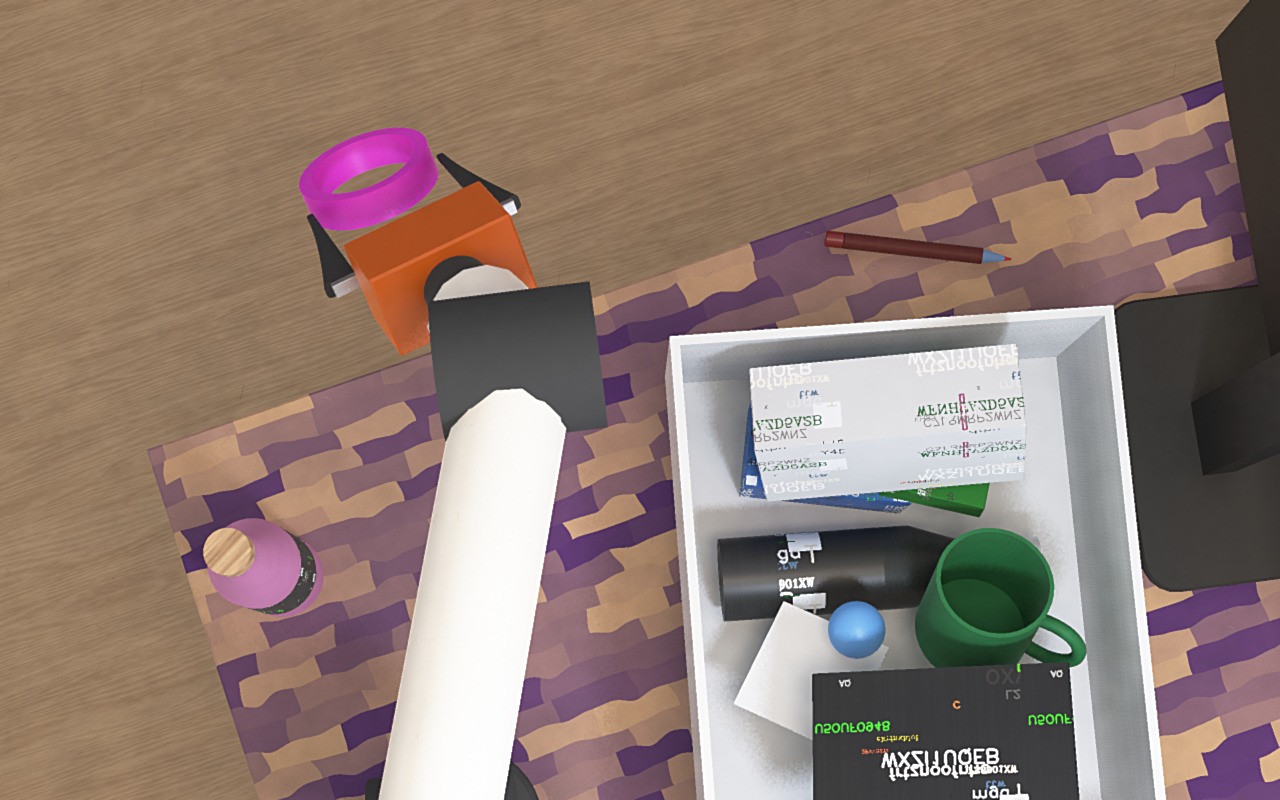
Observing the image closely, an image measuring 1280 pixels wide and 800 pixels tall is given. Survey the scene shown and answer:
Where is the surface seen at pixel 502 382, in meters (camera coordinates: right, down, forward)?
(-0.077, -0.010, 1.225)

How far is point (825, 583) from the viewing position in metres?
1.555

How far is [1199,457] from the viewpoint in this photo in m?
1.622

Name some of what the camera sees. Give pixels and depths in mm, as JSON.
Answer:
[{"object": "bottle", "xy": [827, 570], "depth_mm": 1555}, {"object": "box", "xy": [889, 423], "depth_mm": 1431}]

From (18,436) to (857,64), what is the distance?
1067 mm

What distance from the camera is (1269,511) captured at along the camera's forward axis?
1.617 meters

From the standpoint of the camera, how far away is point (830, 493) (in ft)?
4.957

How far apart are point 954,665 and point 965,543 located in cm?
8.7

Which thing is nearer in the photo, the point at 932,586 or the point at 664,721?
the point at 932,586

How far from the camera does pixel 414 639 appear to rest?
119.5 centimetres

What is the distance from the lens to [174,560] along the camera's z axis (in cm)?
249.2

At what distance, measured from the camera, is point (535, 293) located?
1.249 m

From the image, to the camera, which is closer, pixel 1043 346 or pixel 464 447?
pixel 464 447

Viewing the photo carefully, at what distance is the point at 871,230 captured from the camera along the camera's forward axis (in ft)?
5.433

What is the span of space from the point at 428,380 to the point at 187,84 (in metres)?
1.071

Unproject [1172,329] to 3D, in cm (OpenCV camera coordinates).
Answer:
(39.8, -5.3, 163.6)

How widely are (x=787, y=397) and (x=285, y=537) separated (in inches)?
13.81

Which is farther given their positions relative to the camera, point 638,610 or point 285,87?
point 285,87
